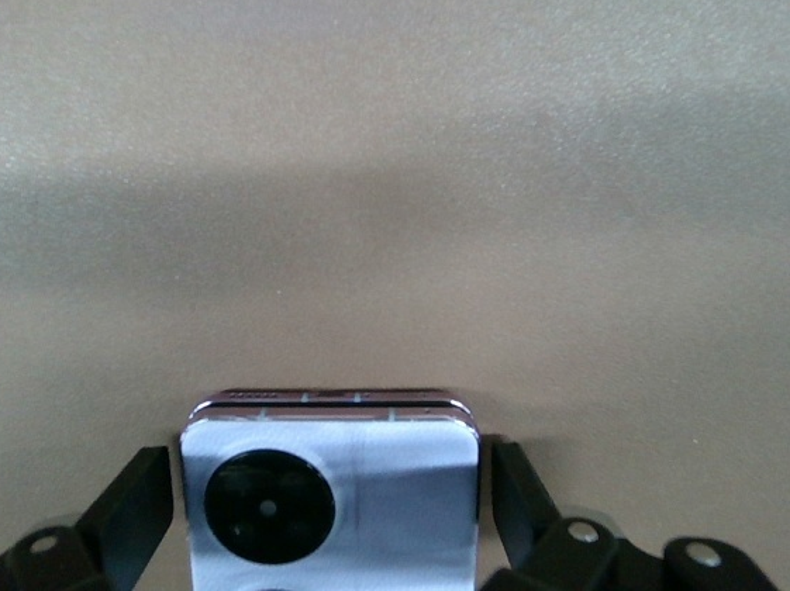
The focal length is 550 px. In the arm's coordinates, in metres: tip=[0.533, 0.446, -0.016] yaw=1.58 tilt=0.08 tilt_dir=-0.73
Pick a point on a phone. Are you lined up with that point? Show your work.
Phone: pixel (333, 493)
Where the gripper would land: (332, 453)
Offset right in the image ≈ 0.004 m
Offset up in the image ≈ 0.007 m (as if seen from straight overhead; perspective puts the point's pixel below the landing spot)
Image right, in the arm's axes = (cos(yaw), sin(yaw)) = (cos(1.58), sin(1.58)) = (-0.009, 1.000)
Image up, in the arm's axes = (-sin(yaw), cos(yaw)) = (-1.000, -0.009)
Move = offset right × image right + offset up × image up = 0.004 × (-0.009, 1.000) + 0.007 × (-1.000, -0.009) = (-0.007, 0.004) m
New position = tip + move = (0.533, 0.446) + (-0.007, 0.004) = (0.526, 0.450) m
Distance to move = √((-0.007)² + 0.004²) = 0.008 m
Lined up (within 0.02 m)? 0.008 < 0.02, so yes
